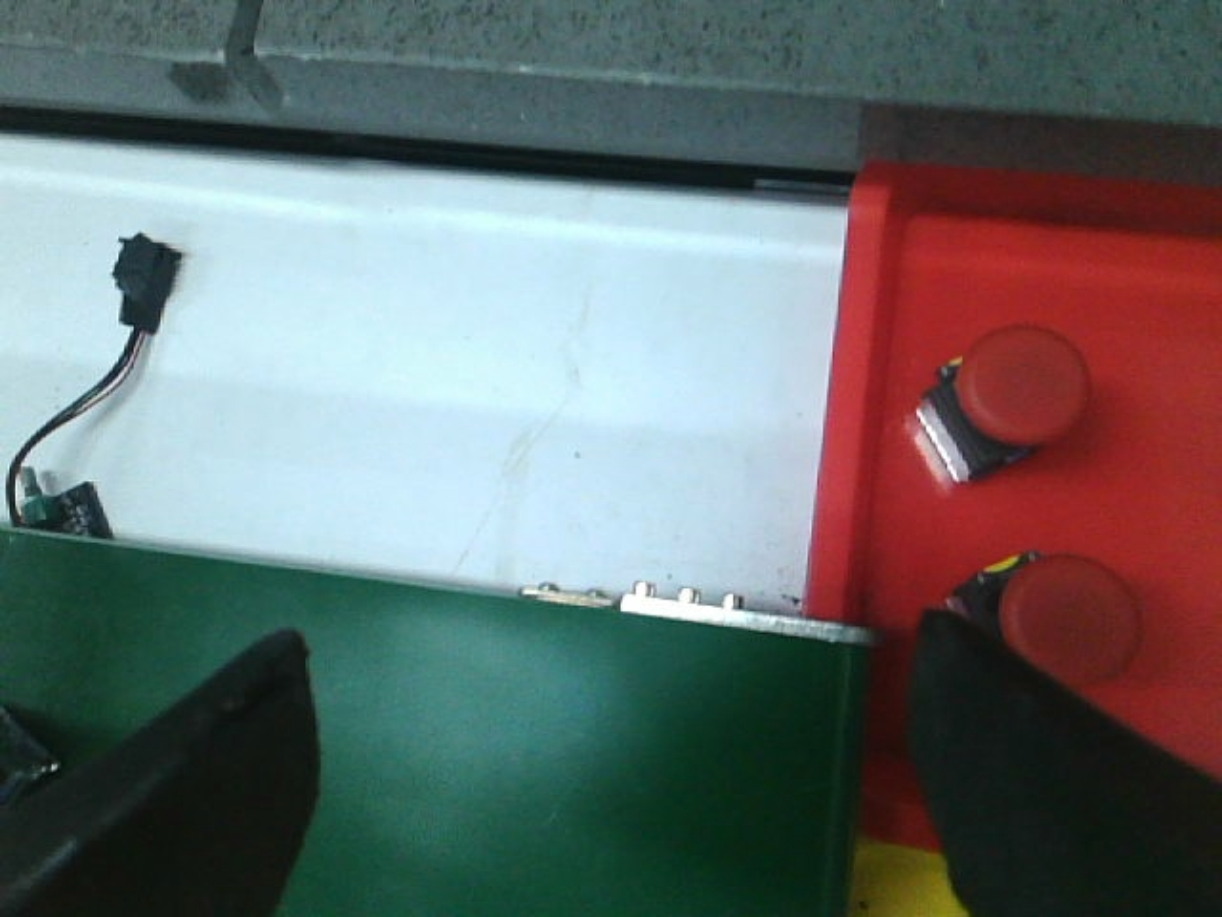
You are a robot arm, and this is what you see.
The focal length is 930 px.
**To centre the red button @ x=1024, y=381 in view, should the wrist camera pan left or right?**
Right.

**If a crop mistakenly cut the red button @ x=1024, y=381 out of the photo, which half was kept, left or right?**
Left.

